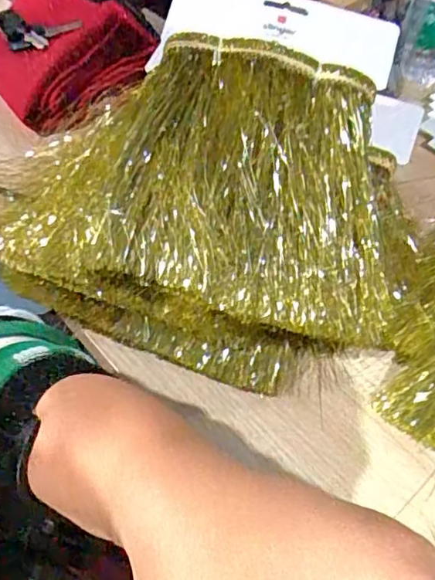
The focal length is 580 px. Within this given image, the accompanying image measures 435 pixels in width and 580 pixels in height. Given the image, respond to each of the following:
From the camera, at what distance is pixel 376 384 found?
35.7 cm

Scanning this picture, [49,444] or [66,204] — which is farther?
[66,204]

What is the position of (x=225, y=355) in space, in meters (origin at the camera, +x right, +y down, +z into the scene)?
(0.005, 0.042, 0.362)

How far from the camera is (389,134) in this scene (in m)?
0.459

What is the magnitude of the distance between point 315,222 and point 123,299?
13.0cm

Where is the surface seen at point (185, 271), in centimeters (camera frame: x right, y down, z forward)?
(-1.9, -1.1, 34.8)

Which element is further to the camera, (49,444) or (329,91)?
(329,91)

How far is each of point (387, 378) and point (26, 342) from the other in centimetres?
21.9

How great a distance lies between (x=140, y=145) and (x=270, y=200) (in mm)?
92

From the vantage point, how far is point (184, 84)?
0.400 m

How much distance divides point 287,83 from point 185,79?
0.221 feet

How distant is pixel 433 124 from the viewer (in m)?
0.500

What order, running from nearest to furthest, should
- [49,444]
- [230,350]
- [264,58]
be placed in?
[49,444]
[230,350]
[264,58]

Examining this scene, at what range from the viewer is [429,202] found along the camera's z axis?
1.517ft

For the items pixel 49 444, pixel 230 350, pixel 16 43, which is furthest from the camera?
pixel 16 43

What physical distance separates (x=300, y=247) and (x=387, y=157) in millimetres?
144

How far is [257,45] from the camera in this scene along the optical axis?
40.3cm

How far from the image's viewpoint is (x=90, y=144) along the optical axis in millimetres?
426

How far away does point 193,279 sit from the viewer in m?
0.348

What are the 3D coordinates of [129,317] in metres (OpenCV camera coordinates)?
(-0.057, 0.018, 0.371)

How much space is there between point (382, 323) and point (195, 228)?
13.4cm

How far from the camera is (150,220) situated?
0.359 meters

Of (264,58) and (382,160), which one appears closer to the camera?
(264,58)
